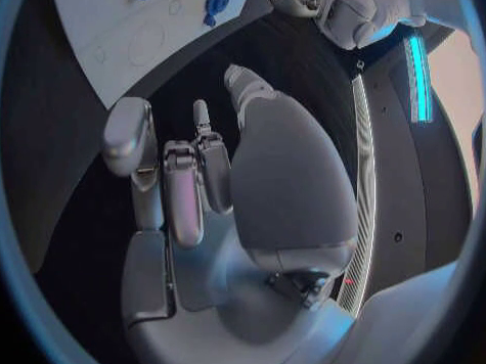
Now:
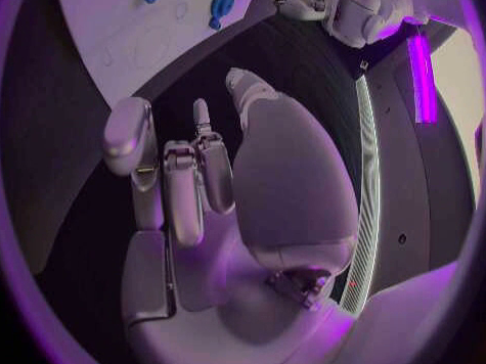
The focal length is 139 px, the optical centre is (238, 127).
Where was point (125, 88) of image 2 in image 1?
[119, 85]
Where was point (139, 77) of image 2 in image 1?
[133, 74]
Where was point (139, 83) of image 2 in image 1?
[133, 80]
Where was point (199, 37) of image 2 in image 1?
[194, 34]
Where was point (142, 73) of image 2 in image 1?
[136, 70]
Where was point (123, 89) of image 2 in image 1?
[117, 86]
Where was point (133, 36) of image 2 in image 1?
[126, 33]
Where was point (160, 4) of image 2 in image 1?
[153, 0]
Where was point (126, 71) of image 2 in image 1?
[119, 68]
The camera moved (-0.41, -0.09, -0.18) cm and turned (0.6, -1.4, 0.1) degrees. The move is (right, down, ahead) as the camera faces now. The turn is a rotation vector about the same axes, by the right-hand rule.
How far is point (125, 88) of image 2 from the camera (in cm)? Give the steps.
Same point in image 1: (119, 85)
Lens distortion: too large to triangulate
Depth by eye ≈ 17.0 cm
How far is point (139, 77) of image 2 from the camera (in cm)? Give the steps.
Same point in image 1: (133, 74)
Lens distortion: too large to triangulate
Depth by eye ≈ 18.8 cm
